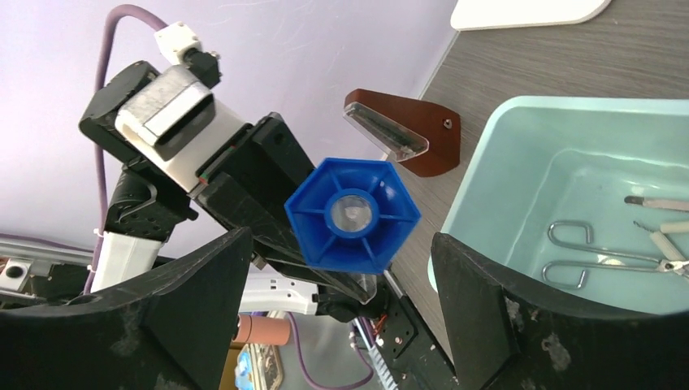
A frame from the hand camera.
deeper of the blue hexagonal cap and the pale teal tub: the pale teal tub
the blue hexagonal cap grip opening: 57 mm
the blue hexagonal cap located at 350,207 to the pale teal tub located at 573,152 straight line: 343 mm
